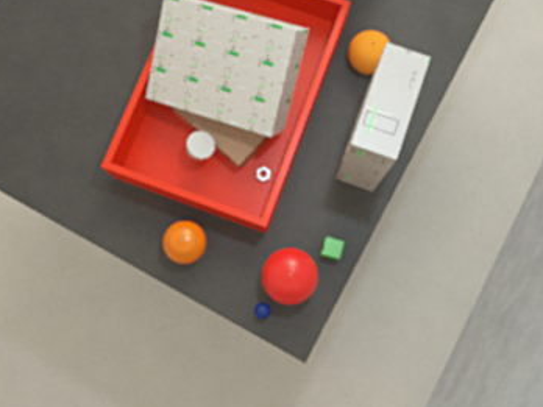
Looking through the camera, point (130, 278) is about 67.8 in away.
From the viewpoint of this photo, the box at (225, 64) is 39.5 in away.
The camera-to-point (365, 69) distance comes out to 42.8 in.
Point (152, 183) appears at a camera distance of 40.3 in.
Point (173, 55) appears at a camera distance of 40.3 in.
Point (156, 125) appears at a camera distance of 43.8 in.
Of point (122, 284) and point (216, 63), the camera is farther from point (122, 284).
